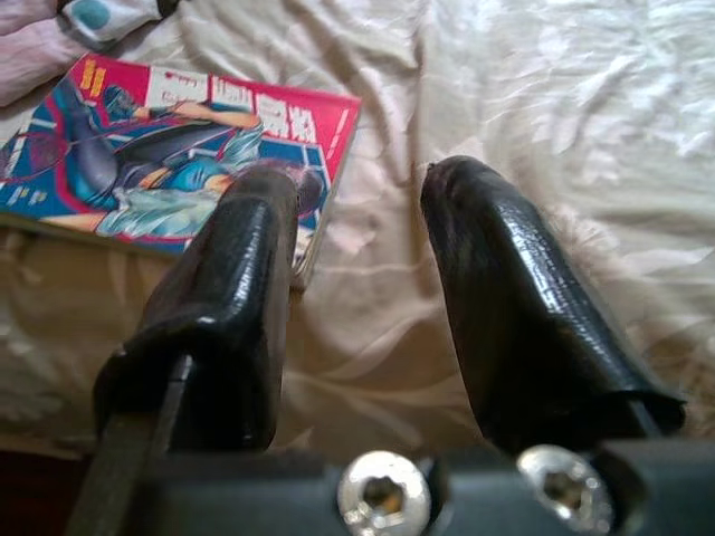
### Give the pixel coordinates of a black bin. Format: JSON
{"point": null}

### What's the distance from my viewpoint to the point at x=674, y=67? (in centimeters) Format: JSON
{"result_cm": 34.8}

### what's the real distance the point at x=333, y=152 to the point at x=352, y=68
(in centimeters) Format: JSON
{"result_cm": 9.8}

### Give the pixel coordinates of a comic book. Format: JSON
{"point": [168, 156]}

